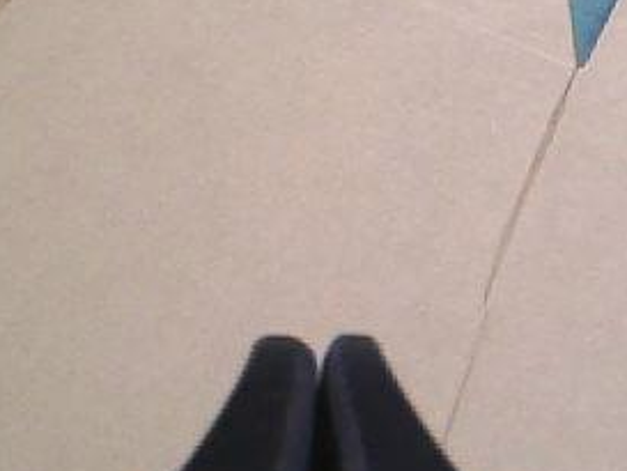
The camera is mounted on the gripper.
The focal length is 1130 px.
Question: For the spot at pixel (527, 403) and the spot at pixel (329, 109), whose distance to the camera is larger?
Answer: The spot at pixel (329, 109) is more distant.

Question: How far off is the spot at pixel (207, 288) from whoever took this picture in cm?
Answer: Estimated at 32.7 cm.

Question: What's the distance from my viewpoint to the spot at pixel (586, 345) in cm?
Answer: It's roughly 33.1 cm from the lens.

